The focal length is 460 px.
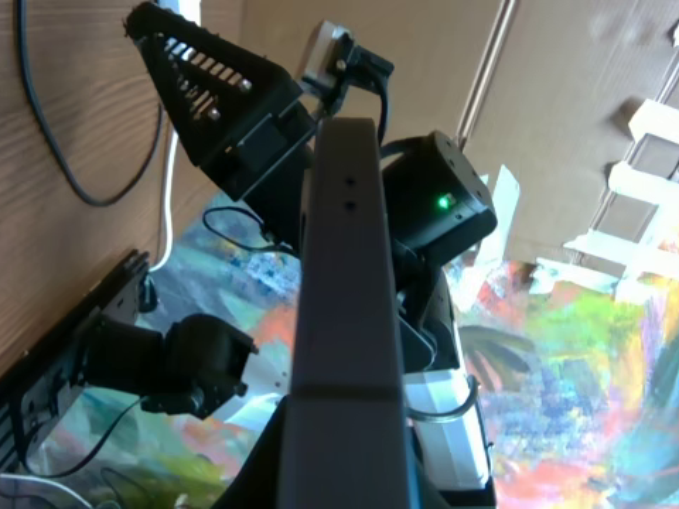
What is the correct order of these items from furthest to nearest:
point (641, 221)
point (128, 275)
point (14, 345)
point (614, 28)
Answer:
point (641, 221), point (614, 28), point (128, 275), point (14, 345)

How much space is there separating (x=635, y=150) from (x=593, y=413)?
0.682 m

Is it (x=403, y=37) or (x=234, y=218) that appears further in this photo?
(x=234, y=218)

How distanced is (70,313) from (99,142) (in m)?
0.165

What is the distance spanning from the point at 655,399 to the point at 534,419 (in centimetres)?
28.1

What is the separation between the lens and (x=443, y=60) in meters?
0.810

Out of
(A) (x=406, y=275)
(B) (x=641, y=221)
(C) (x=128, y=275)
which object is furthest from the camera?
(B) (x=641, y=221)

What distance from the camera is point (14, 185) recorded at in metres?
0.314

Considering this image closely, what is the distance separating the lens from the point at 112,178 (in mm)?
458

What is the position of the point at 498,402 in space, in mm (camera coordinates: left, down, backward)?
(-407, 379, -1195)

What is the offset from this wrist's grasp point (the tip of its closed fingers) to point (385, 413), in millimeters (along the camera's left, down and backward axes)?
(-12, -12, 30)

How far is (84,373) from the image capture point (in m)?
0.407

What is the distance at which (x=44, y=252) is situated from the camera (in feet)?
1.201

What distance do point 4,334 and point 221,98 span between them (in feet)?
0.876

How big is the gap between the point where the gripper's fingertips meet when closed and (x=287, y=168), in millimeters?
200

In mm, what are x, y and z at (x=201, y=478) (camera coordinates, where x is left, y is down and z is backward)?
(420, 682, -1371)

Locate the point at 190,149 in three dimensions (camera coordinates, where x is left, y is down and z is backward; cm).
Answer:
(7.5, -5.3, -22.6)

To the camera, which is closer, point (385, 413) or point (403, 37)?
point (385, 413)

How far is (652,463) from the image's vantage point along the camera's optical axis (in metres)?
1.240

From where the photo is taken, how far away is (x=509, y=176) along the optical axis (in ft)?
2.958

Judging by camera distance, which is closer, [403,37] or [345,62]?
[345,62]

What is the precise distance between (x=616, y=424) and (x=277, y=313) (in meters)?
0.905

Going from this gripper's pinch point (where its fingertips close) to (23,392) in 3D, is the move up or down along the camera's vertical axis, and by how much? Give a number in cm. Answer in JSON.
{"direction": "down", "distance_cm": 7.2}

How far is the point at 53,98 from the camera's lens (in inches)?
13.15

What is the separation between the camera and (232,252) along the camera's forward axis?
3.408ft

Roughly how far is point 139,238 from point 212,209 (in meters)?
0.358

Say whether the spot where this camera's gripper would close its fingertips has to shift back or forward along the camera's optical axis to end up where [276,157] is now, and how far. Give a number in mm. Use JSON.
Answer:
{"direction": "forward", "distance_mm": 156}
